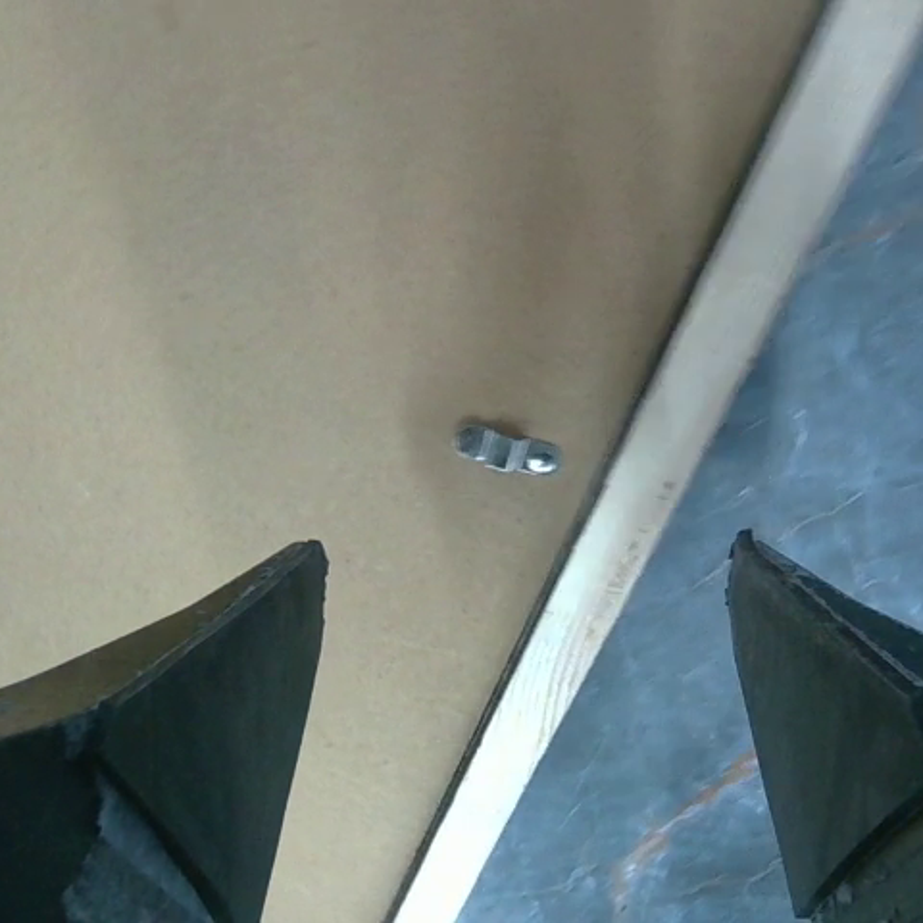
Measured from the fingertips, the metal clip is 46 mm away.
